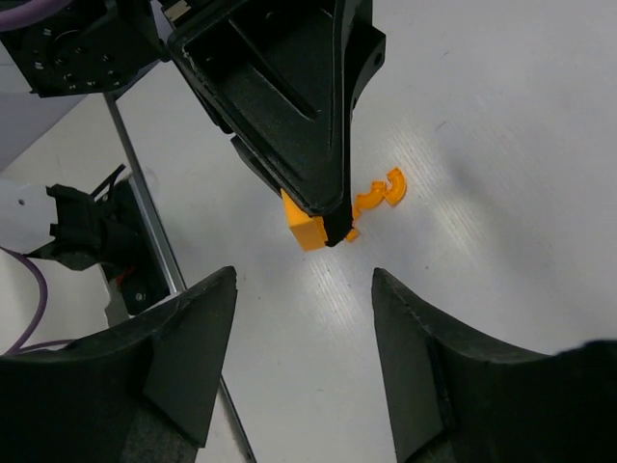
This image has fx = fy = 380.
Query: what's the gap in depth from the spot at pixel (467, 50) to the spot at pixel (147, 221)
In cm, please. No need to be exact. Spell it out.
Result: Eleven centimetres
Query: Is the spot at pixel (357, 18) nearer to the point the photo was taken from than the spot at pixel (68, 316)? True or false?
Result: True
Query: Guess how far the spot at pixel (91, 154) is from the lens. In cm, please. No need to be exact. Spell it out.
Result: Sixty-two centimetres
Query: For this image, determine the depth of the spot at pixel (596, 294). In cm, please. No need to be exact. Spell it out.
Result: Thirty-four centimetres
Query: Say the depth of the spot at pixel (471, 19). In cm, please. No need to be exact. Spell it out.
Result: Forty-three centimetres
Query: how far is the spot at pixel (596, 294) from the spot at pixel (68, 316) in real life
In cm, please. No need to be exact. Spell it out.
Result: Sixty-nine centimetres
